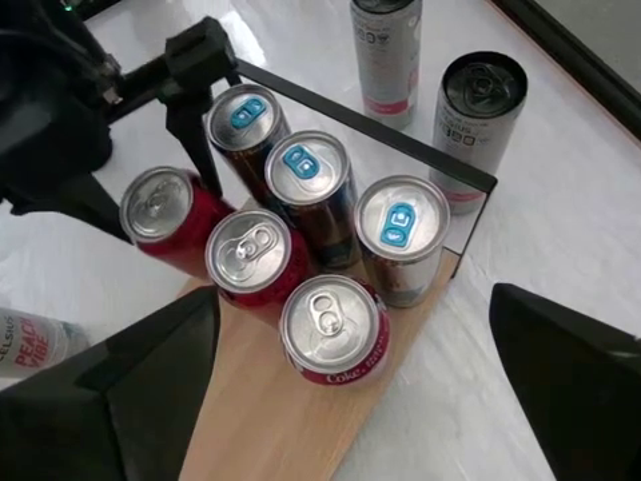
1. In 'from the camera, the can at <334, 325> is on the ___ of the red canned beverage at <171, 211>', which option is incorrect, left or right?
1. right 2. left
2. left
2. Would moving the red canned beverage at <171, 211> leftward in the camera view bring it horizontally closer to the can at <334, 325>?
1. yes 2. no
2. no
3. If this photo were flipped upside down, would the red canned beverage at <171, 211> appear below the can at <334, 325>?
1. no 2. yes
2. yes
